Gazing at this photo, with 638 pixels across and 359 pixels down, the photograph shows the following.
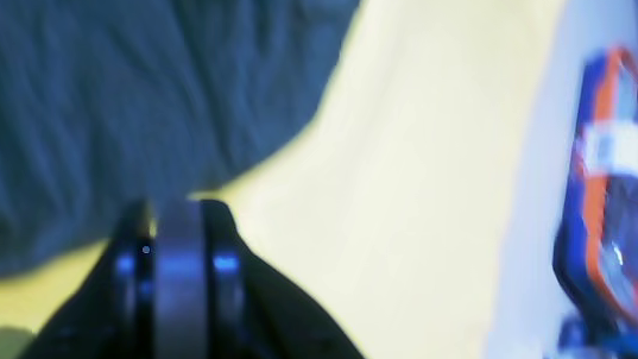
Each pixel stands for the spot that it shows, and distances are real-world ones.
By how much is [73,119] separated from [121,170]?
0.03 meters

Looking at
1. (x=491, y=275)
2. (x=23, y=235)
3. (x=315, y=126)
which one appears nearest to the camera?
(x=23, y=235)

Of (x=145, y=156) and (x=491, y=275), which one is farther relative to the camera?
(x=491, y=275)

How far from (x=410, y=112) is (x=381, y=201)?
2.20 inches

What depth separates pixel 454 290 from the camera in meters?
0.40

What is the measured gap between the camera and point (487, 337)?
42.1cm

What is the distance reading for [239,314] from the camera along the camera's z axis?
8.8cm

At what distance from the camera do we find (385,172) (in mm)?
352

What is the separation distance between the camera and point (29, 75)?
20.0cm

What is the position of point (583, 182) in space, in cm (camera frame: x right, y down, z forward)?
(18.4, 0.5, 51.9)

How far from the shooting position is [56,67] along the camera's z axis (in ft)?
0.68

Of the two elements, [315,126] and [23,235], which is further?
[315,126]

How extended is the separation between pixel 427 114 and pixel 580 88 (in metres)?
0.23

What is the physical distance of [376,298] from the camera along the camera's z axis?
1.103 ft

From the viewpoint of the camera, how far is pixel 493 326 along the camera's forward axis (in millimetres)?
428

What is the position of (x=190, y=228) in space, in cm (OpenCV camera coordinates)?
(-1.9, 0.7, 9.6)

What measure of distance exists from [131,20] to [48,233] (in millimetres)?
84

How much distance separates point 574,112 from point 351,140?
287 millimetres

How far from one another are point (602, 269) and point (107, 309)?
46.4 cm

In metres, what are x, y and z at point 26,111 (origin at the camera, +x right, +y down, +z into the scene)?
(-0.092, -0.022, 0.197)

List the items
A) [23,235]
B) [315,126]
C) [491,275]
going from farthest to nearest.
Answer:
[491,275] → [315,126] → [23,235]

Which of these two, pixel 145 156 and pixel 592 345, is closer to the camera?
pixel 145 156

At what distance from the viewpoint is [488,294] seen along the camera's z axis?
16.88 inches
